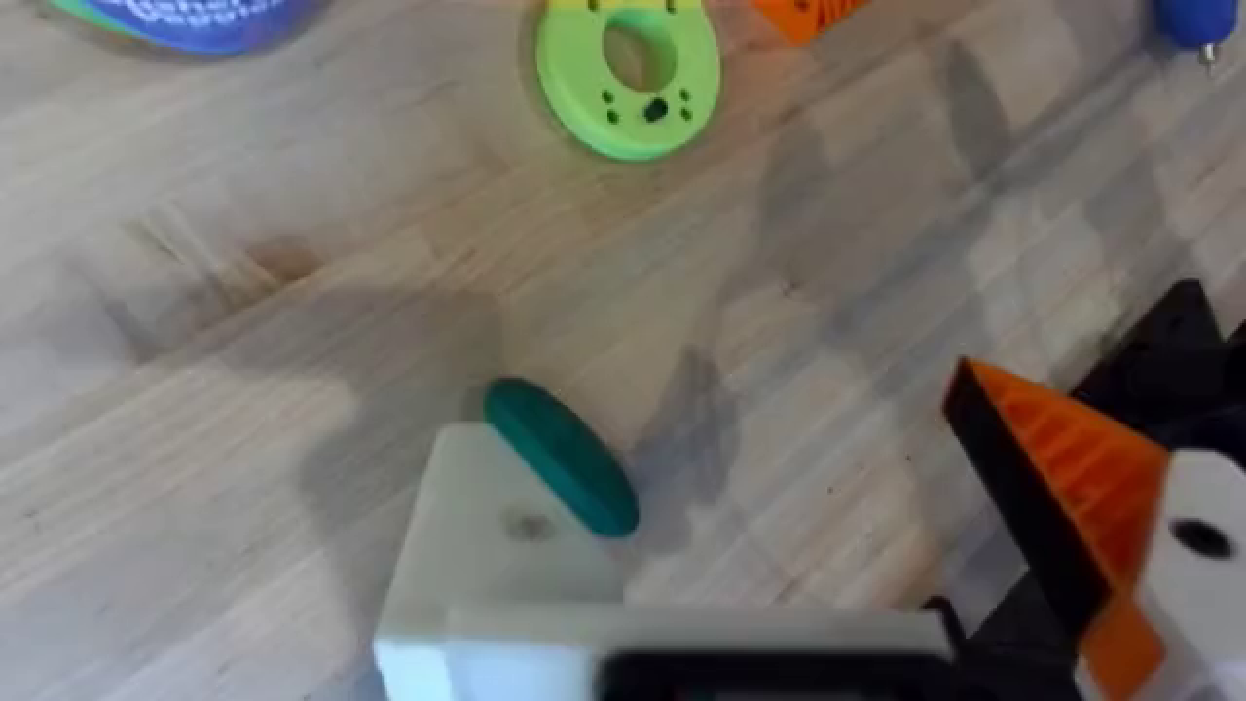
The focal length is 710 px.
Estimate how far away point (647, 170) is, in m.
0.34
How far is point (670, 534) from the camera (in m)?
0.34
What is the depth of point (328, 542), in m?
0.28
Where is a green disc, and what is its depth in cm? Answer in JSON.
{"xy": [542, 429], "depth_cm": 28.9}
